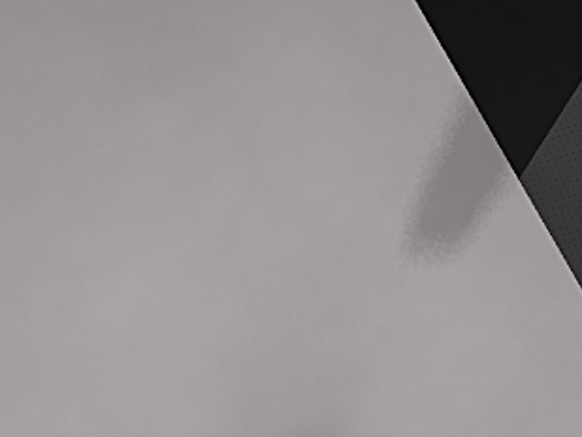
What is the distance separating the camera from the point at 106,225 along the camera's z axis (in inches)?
8.45

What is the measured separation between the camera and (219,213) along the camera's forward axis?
21.5 centimetres

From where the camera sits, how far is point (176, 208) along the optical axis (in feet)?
0.71

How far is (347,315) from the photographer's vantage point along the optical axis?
0.20m

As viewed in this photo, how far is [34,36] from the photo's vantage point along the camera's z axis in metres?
0.23

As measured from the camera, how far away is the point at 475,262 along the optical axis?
0.21 metres

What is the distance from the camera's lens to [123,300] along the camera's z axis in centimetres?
20.7

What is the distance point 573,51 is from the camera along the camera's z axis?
76.4 cm
